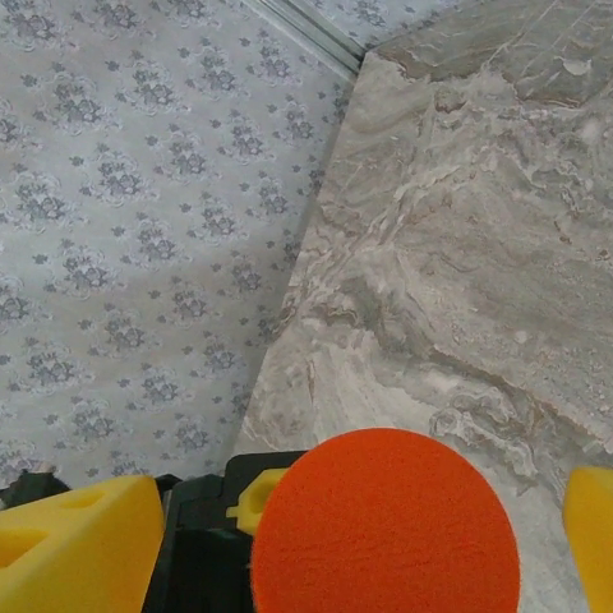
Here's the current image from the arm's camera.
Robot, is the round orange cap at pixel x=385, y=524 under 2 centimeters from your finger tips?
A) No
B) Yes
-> B
